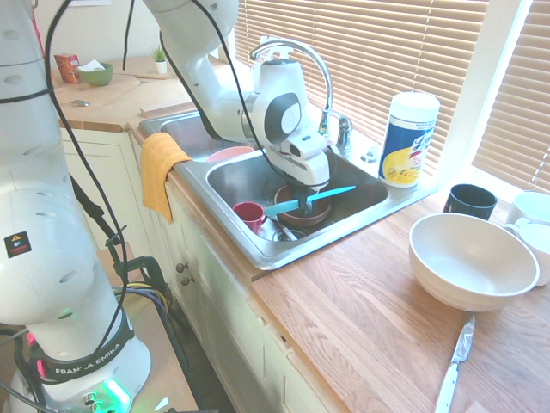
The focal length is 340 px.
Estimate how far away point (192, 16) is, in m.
0.403
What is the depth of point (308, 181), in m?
0.726
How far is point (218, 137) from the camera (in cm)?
65.7
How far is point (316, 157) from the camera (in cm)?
69.0
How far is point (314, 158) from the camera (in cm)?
68.9
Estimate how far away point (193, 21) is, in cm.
40.8
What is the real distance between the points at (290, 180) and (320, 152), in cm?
15.0
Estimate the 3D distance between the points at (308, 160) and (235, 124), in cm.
16.6
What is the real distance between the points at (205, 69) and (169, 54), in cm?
7.5
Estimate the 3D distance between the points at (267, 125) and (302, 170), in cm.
17.7
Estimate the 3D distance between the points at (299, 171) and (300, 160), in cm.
4.9
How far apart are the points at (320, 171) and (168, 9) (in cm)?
40.4
